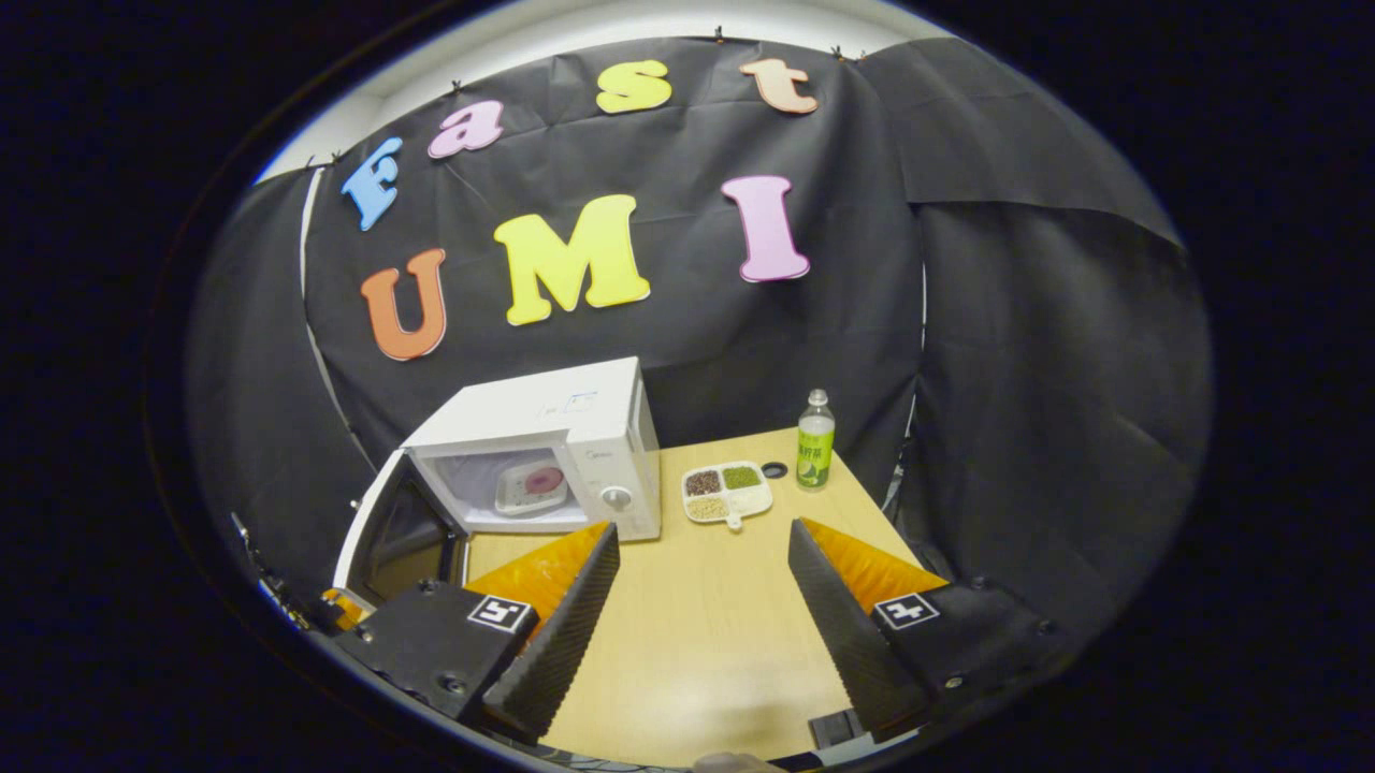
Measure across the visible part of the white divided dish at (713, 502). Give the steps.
Physical span ~ 16.5 cm
Edge pixels: (683, 506), (771, 490)
Span in pixels = sqrt((771 - 683)**2 + (506 - 490)**2) = 89 px
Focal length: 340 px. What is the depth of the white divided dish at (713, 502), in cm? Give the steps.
Depth = focal length * physical span / span in pixels = 340 * 16.5 / 89 = 63.0 cm
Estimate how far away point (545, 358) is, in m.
0.809
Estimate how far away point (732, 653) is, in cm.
31.1
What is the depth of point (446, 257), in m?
0.656
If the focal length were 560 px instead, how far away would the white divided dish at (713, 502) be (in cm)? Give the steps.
Depth = focal length * physical span / span in pixels = 560 * 16.5 / 89 = 103.8 cm
